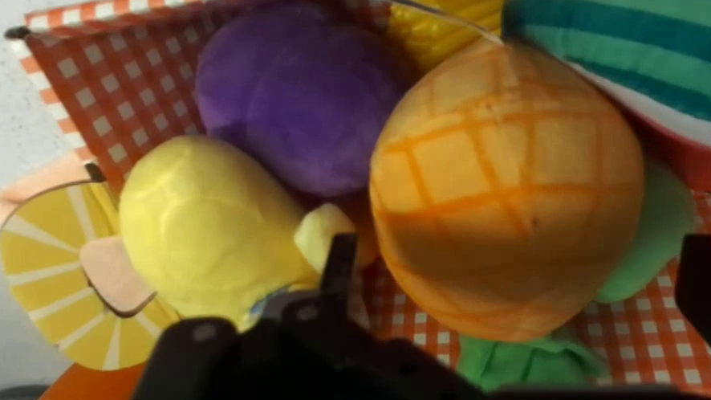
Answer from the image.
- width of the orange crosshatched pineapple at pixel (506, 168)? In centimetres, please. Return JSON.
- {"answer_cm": 7.6}
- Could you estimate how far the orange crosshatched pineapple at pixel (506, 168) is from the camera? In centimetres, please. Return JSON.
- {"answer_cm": 14.7}
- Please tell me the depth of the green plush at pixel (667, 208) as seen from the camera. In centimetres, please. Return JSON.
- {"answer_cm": 21.1}
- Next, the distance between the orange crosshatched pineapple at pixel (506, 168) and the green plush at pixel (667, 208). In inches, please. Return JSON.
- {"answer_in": 3.8}
